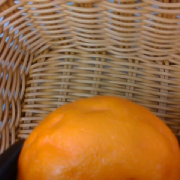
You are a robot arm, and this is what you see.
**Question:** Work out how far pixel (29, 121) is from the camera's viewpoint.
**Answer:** 177 mm or so.

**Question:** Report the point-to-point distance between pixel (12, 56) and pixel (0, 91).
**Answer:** They're about 27 mm apart.

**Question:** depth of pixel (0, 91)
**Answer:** Around 163 mm.

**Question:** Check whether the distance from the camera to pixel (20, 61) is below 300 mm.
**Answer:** yes

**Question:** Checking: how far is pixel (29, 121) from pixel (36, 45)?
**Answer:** ~59 mm

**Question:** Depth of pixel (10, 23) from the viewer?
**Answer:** Around 154 mm.

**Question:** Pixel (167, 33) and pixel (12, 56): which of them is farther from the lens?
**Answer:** Pixel (12, 56) is more distant.

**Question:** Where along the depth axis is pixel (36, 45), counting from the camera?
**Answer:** Maybe 178 mm.

